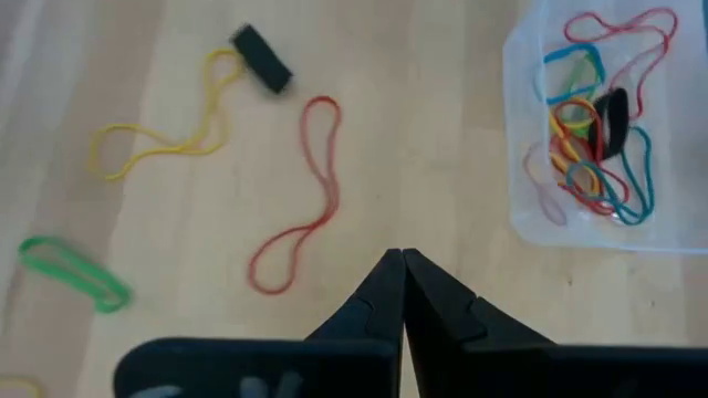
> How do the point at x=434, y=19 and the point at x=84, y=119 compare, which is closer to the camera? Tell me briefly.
The point at x=84, y=119, it seems.
